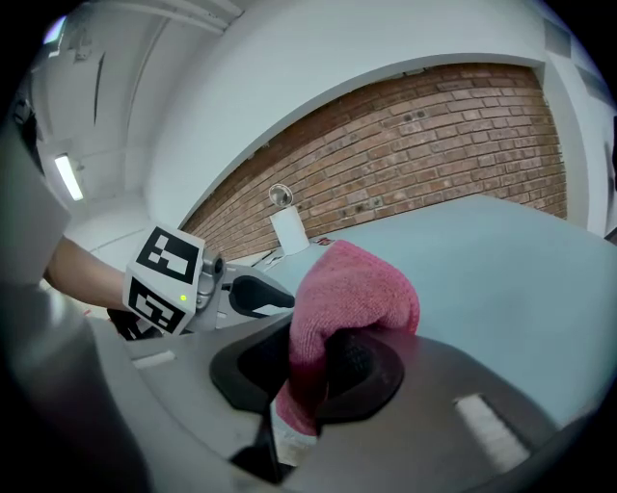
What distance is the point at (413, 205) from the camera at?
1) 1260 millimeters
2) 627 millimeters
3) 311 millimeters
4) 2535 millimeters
2) 627 millimeters
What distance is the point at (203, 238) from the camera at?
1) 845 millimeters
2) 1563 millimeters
2) 1563 millimeters
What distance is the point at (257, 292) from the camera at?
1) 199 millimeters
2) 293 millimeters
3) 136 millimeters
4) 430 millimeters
1) 199 millimeters
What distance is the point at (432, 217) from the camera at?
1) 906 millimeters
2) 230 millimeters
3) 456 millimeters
3) 456 millimeters
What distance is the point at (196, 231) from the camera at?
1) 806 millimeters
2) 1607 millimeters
2) 1607 millimeters
